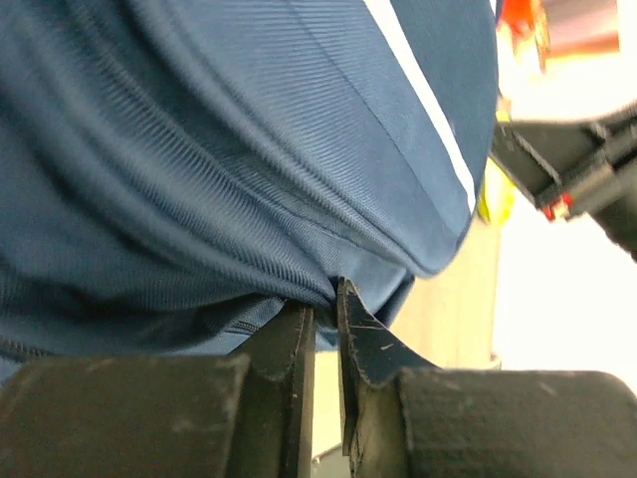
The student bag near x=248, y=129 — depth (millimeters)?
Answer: about 102 millimeters
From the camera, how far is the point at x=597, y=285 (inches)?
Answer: about 26.9 inches
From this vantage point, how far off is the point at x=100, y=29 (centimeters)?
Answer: about 8.5 centimeters
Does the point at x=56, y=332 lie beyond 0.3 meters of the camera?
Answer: no
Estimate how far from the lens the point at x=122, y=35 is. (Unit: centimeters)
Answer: about 8.7 centimeters
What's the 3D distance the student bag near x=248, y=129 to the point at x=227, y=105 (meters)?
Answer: about 0.008 meters
